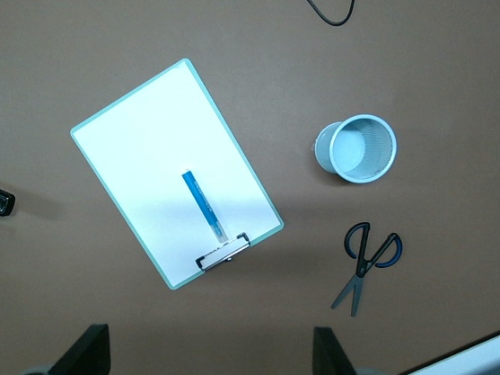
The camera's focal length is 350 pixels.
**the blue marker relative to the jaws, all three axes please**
left: 4 centimeters / up: 2 centimeters / forward: 40 centimeters

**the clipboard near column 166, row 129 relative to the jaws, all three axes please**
left: 10 centimeters / up: 14 centimeters / forward: 40 centimeters

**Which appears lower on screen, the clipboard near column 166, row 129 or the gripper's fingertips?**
the gripper's fingertips

